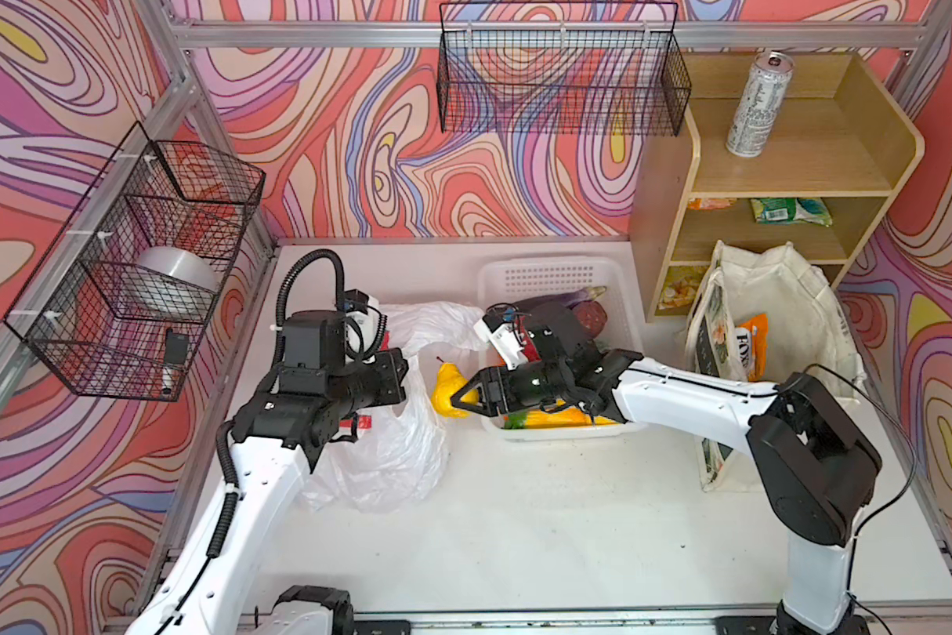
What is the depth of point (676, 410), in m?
0.60
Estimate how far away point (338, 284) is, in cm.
67.0
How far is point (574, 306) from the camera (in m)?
1.05
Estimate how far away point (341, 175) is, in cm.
115.5
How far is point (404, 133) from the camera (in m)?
1.09
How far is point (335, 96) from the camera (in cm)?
102.7
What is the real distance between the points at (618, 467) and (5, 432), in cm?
79.2
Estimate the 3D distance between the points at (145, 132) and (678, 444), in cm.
93.1
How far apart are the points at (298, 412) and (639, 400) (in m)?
0.35
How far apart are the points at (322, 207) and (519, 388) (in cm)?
66.2
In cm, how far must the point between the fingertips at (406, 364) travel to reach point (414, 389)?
4.2
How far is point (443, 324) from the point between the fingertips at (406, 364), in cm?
8.1
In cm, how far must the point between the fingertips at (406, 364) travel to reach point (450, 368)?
8.3
